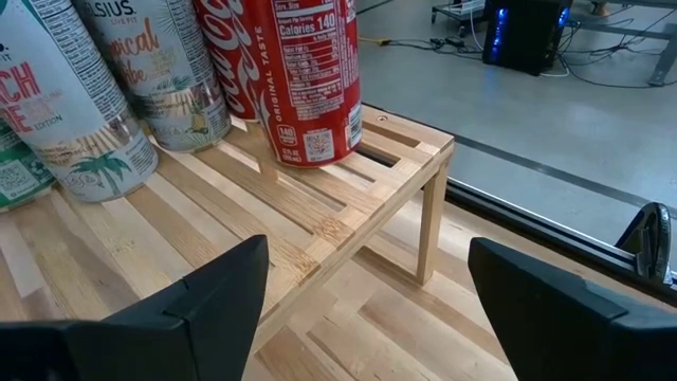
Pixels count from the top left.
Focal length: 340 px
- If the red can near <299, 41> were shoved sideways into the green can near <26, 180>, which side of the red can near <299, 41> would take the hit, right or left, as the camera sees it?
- left
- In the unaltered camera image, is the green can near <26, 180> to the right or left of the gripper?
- left
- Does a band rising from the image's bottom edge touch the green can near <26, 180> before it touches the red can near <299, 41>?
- yes
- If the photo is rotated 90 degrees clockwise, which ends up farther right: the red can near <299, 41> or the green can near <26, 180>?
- the red can
